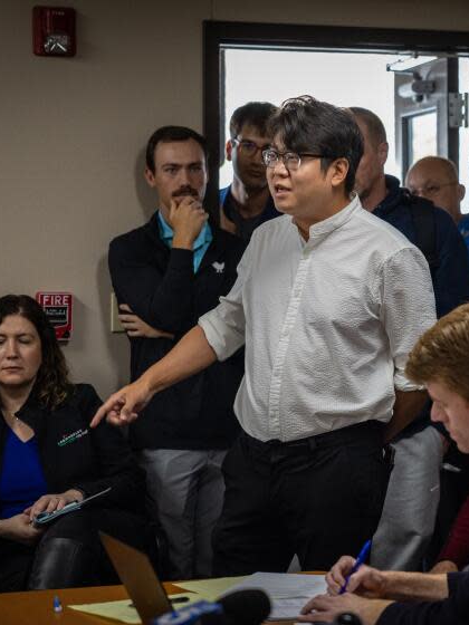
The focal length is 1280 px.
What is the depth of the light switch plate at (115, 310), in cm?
452.7
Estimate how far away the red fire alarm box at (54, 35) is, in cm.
441.0
